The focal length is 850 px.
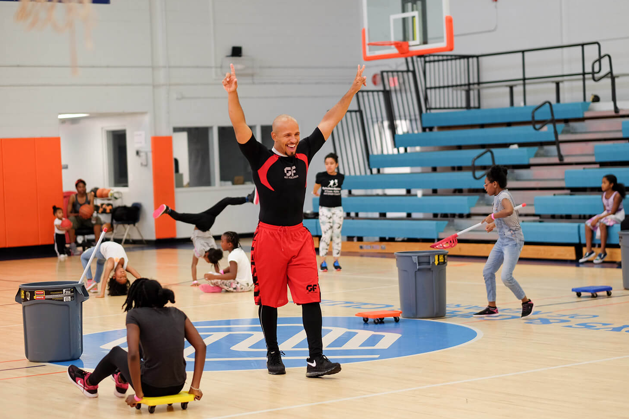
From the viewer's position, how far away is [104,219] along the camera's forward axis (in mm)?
20512

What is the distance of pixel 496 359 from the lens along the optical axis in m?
6.90

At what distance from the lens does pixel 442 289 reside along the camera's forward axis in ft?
30.2

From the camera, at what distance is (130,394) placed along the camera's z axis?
5.95m

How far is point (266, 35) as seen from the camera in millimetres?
21415

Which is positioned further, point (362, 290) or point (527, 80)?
point (527, 80)

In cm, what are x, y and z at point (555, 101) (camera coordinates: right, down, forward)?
(527, -237, 1853)

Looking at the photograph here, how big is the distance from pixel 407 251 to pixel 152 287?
4.26 m

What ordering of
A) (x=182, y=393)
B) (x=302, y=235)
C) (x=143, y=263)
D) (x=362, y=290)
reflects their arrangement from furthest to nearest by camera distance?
(x=143, y=263), (x=362, y=290), (x=302, y=235), (x=182, y=393)

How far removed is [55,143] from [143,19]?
3576mm

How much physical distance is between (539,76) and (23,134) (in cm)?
1146

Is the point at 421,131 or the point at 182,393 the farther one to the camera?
the point at 421,131

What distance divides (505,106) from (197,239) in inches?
376

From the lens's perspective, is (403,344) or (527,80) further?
(527,80)

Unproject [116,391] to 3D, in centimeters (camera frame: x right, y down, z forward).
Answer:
(-139, 127, 591)

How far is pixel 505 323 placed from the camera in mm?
8620

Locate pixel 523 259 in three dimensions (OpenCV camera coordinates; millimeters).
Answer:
(3669, 885, 14879)

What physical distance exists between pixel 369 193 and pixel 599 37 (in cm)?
652

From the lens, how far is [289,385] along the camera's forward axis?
6205 millimetres

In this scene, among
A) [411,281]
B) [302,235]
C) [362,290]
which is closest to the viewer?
[302,235]

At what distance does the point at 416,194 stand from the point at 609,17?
5.49 metres

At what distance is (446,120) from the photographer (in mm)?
18875

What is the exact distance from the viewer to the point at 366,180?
18.4 m
